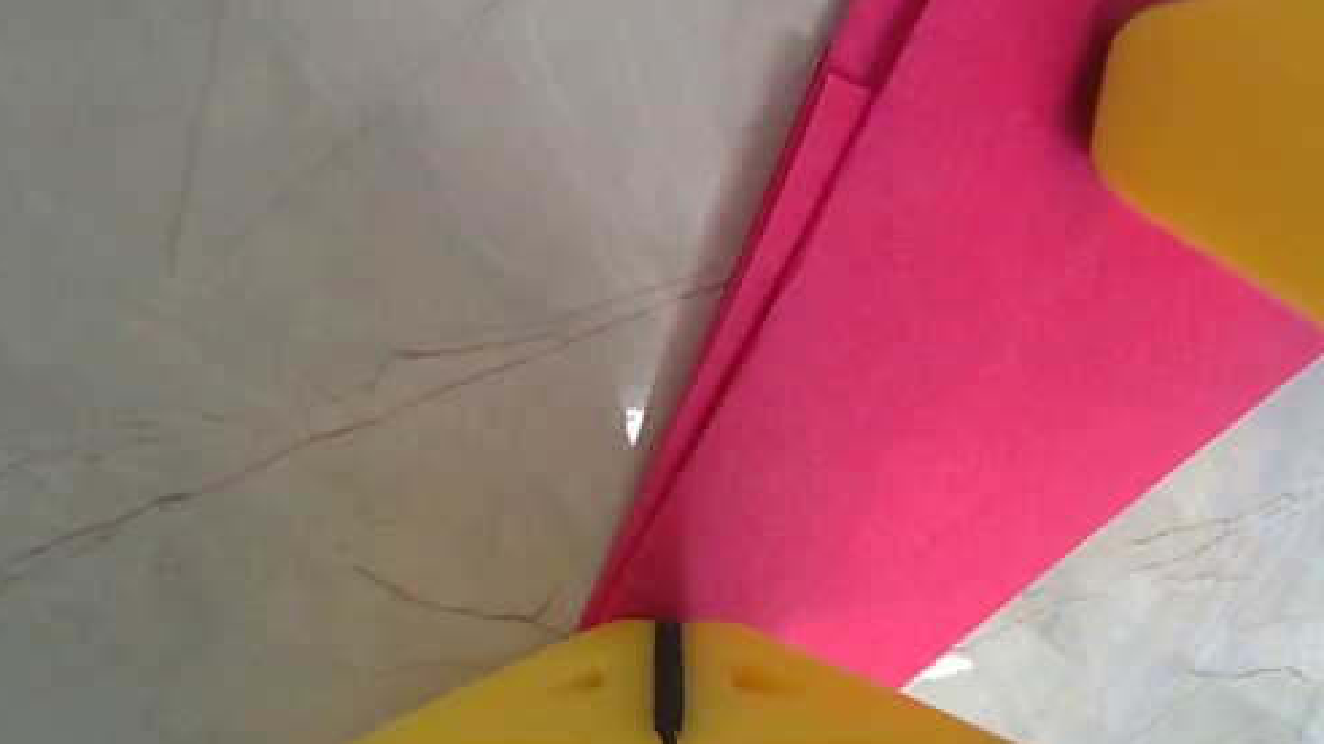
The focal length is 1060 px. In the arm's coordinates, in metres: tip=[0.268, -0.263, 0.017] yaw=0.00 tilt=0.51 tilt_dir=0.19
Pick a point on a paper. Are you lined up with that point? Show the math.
Paper: at (1028, 305)
Where the gripper would land: (656, 664)
Gap right in the image ≈ 0.038 m
Gap up in the image ≈ 0.029 m
Image right, in the arm's axes = (cos(yaw), sin(yaw)) = (cos(0.00), sin(0.00)) = (1.000, 0.000)
Image up, in the arm's axes = (-sin(yaw), cos(yaw)) = (0.000, 1.000)
Move = gap right × image right + gap up × image up = 0.038 × (1.000, 0.000) + 0.029 × (0.000, 1.000) = (0.038, 0.029) m
New position = tip + move = (0.268, -0.263) + (0.038, 0.029) = (0.306, -0.234) m
Length of the move = √(0.038² + 0.029²) = 0.048 m
Lined up (within 0.02 m)? 0.048 ≥ 0.02, so no
